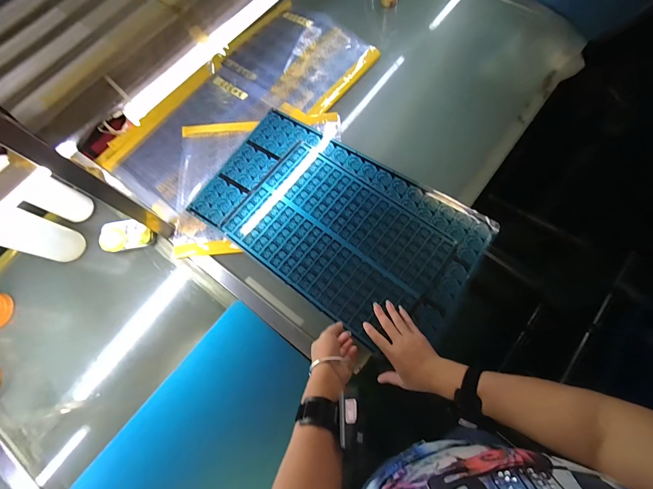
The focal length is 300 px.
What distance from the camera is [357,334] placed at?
58.9cm

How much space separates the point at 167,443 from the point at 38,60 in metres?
0.674

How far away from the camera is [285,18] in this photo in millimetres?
839

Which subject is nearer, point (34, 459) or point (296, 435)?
point (296, 435)

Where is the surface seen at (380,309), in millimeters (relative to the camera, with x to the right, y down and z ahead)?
(109, 130, 598)

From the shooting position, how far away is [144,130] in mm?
788

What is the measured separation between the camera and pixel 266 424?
0.592m

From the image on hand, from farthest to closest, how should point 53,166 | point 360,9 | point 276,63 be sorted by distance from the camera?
point 360,9, point 276,63, point 53,166

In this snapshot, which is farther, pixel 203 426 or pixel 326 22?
pixel 326 22

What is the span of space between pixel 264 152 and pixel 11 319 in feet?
2.129

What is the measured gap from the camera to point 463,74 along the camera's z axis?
963mm

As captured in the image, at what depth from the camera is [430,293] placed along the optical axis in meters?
0.612

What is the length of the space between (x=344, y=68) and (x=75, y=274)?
82.0 cm

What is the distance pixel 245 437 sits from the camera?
59.0 cm

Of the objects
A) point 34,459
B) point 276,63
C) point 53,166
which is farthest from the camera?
point 276,63

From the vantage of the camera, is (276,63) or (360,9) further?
(360,9)

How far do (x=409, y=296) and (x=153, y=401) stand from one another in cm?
54.1

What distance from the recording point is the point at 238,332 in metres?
0.618

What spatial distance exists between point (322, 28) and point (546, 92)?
58.8cm

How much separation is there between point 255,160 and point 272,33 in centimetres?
38.5

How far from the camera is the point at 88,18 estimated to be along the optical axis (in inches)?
18.92

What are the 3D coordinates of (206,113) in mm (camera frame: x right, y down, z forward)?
(-310, -339, 798)

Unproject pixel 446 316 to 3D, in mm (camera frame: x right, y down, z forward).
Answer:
(242, 146, 596)
